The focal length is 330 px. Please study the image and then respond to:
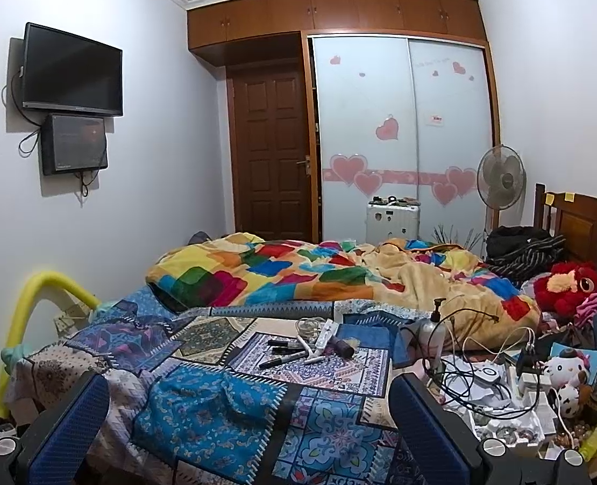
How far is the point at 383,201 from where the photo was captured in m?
2.207

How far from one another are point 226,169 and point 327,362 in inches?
112.40

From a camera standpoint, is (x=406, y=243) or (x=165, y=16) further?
(x=165, y=16)

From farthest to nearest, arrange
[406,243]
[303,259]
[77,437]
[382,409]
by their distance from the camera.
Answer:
[406,243], [303,259], [382,409], [77,437]

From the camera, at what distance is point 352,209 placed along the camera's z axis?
249.8 centimetres

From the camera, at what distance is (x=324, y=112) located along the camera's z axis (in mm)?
2383

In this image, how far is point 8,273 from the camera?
938mm

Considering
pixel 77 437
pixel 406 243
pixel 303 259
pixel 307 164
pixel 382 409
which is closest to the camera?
pixel 77 437

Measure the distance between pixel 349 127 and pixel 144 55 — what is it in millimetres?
1538

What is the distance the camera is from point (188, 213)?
100.01 inches

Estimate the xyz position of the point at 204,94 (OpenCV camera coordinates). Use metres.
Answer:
(-0.807, -1.385, 2.758)

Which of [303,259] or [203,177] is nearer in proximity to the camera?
[303,259]

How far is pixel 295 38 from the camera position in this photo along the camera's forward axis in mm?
2368

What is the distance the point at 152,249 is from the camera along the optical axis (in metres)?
2.027

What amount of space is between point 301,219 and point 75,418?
10.276 ft

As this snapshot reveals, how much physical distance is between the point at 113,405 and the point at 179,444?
15.8cm

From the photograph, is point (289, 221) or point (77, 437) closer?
point (77, 437)

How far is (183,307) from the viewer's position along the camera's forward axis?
1.055m

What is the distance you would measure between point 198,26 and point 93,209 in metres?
1.924

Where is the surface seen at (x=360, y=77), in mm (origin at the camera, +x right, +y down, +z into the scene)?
(502, -1255, 2280)

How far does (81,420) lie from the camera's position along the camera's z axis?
8.0 centimetres

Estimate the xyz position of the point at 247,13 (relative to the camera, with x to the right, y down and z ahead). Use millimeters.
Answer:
(-323, -1908, 2254)

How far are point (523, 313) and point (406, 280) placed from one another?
1.327 ft
